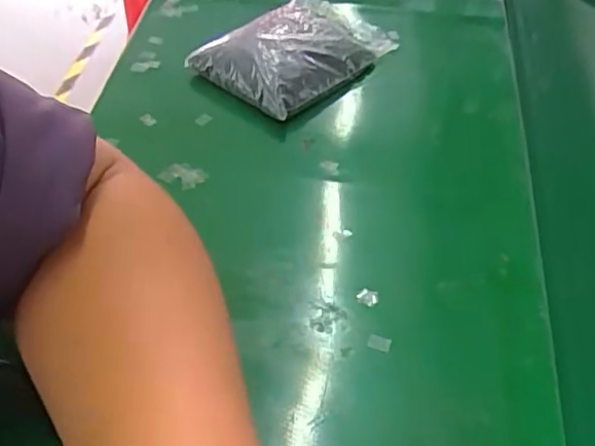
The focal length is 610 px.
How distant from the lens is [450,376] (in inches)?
13.40

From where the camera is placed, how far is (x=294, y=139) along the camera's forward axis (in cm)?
48.2

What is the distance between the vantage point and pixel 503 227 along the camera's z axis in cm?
39.8

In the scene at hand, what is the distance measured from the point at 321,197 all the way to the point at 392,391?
151 mm

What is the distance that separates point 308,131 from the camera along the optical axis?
1.576 feet

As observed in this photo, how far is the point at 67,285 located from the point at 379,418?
176 mm

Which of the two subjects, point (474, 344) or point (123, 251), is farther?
point (474, 344)

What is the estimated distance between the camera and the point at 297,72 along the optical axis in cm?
48.5

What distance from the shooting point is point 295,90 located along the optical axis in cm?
47.4

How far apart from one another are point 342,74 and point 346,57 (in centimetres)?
1.7

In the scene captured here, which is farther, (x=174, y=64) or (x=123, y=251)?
(x=174, y=64)

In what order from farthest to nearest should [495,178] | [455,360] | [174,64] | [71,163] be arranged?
[174,64]
[495,178]
[455,360]
[71,163]

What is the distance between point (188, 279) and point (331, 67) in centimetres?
28.1

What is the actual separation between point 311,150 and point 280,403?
0.685ft

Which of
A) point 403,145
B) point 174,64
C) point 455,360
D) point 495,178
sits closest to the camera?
point 455,360

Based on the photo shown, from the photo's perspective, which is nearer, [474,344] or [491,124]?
[474,344]

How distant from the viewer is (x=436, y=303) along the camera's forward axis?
1.213 feet

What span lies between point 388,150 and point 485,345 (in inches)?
7.05

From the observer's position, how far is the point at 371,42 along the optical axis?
547 millimetres

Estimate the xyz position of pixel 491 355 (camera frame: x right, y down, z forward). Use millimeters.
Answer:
(112, 77, 347)

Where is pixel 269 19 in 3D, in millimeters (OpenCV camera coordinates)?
(-24, -177, 537)

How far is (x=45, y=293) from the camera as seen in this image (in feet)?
0.861

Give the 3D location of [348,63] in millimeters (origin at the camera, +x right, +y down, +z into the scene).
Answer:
(43, -132, 510)
